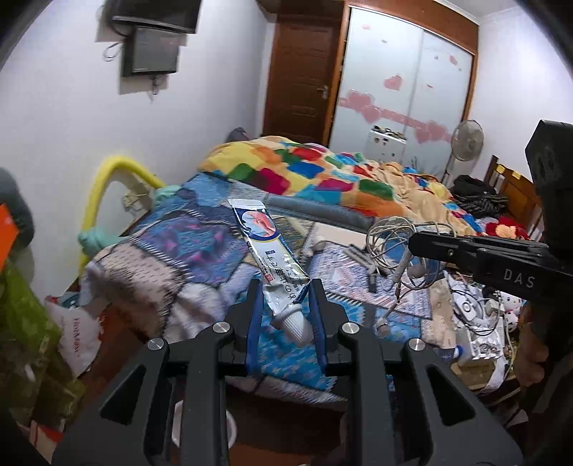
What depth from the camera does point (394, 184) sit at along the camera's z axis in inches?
44.10

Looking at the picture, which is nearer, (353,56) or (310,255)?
(310,255)

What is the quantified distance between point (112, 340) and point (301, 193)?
39.43 inches

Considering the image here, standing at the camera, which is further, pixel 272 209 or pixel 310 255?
pixel 272 209

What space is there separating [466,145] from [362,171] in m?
1.300

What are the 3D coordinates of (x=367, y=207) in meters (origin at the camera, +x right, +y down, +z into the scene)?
(0.274, -0.081, 0.714)

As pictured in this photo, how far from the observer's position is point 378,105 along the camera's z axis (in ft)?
6.057

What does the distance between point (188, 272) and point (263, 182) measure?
0.516 m

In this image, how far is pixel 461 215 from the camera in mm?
848

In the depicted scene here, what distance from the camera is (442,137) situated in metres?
1.827

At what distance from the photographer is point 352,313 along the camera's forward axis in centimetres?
40.8

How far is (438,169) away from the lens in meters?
2.028

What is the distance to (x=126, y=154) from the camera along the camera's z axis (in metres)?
0.928

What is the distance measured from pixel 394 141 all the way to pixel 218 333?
6.793 feet

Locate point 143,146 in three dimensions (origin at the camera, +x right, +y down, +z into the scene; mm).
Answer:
(-865, -512, 1049)

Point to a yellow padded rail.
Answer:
(100, 180)

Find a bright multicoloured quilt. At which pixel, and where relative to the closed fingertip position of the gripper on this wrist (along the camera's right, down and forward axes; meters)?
[322,172], offset (0.156, -0.292, 0.802)

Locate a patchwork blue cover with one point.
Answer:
(201, 237)

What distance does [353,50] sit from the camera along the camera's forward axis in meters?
1.561

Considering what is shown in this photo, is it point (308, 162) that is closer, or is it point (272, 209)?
point (272, 209)
